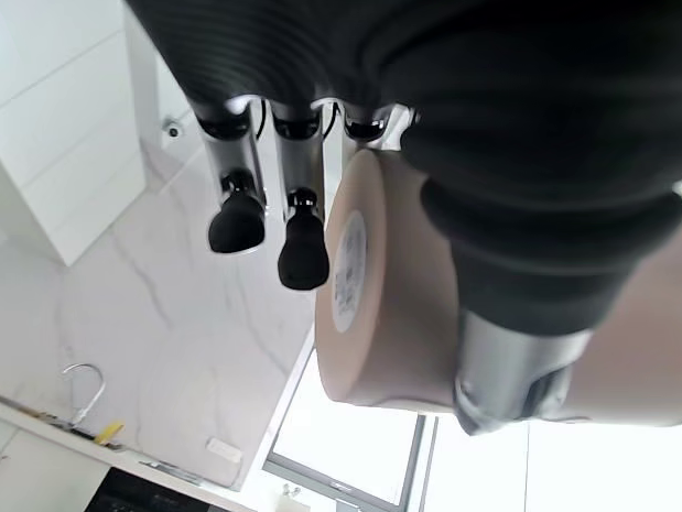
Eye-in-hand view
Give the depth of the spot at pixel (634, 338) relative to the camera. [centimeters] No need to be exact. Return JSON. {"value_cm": 9}
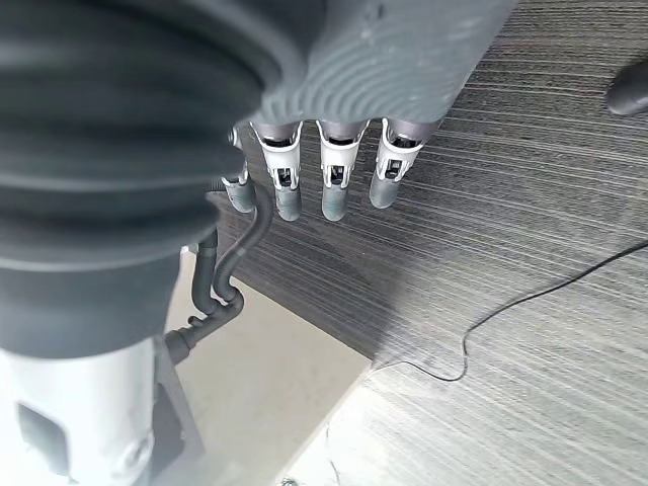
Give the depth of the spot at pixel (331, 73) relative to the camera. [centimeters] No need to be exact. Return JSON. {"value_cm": 7}
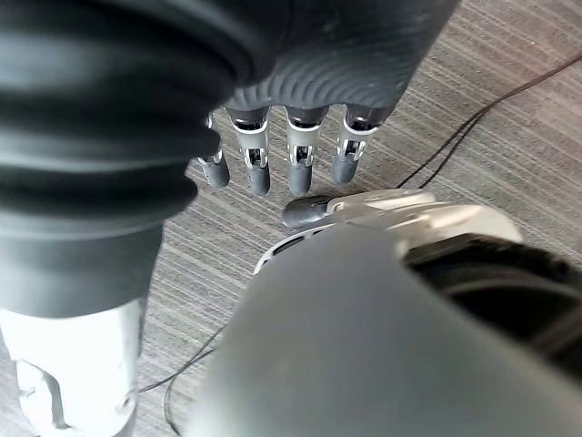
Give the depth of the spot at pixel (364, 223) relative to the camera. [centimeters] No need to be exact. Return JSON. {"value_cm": 20}
